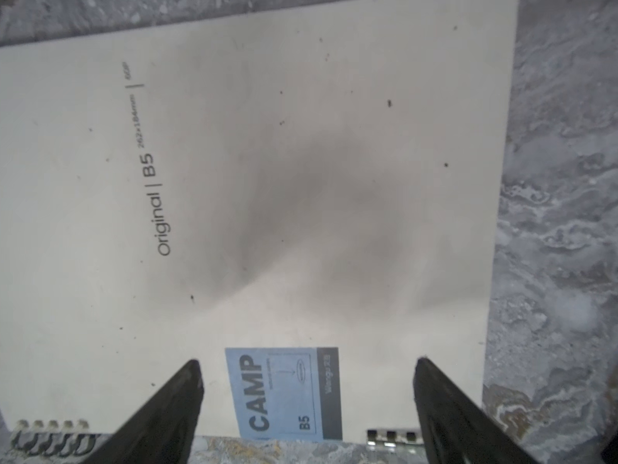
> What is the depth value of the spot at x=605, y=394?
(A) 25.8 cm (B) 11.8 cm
B
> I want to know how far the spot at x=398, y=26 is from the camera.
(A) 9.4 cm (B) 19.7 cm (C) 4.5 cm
A
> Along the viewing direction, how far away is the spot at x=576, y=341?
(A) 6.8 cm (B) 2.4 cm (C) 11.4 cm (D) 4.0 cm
C
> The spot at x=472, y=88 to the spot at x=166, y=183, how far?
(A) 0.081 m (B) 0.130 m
B
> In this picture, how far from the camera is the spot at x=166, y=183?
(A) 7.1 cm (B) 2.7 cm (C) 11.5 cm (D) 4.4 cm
C
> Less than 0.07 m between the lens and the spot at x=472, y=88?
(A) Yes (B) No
B
